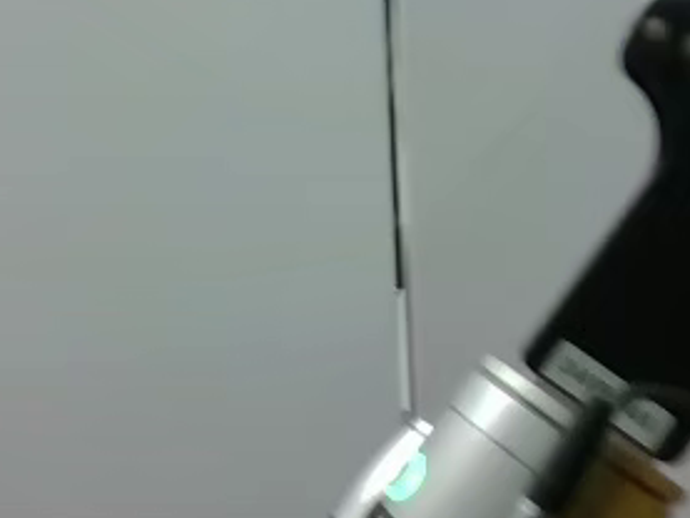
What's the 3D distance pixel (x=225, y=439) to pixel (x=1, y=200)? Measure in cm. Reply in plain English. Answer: Close to 15.6 cm.
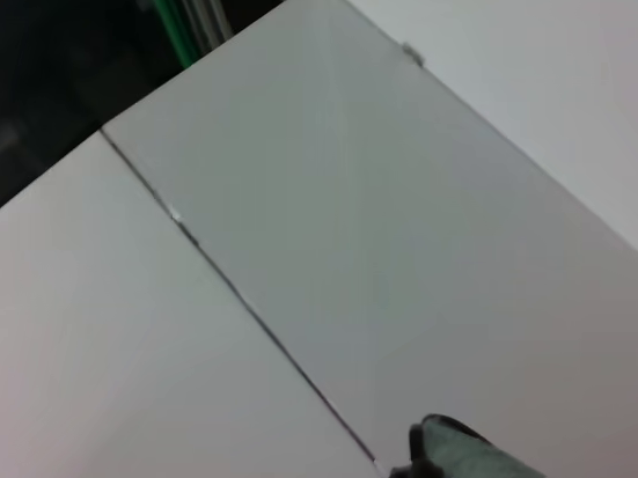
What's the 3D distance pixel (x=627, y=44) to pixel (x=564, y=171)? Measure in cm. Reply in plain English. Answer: Close to 21.8 cm.
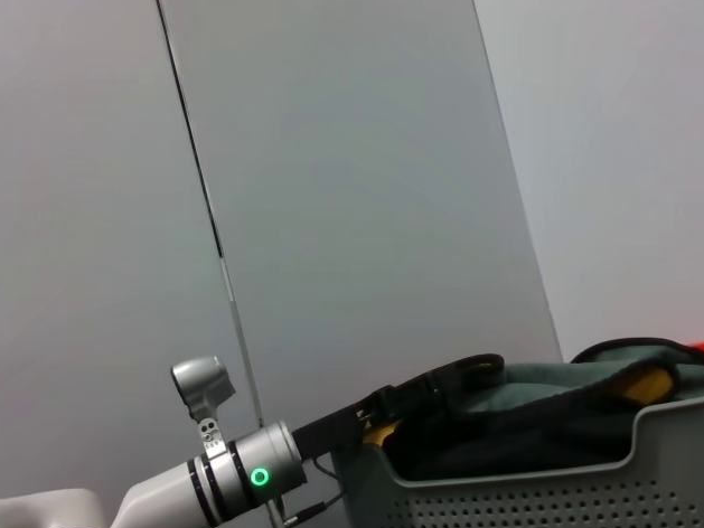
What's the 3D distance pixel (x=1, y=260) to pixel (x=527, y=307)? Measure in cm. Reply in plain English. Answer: Close to 65.0 cm.
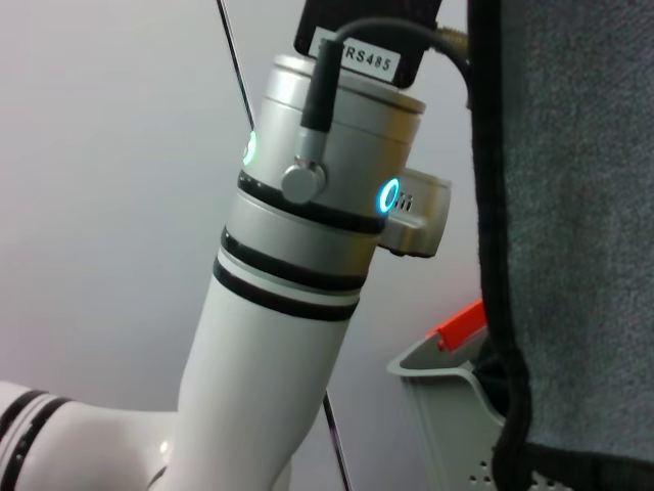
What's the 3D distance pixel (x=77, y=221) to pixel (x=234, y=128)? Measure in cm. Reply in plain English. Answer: Close to 18.2 cm.
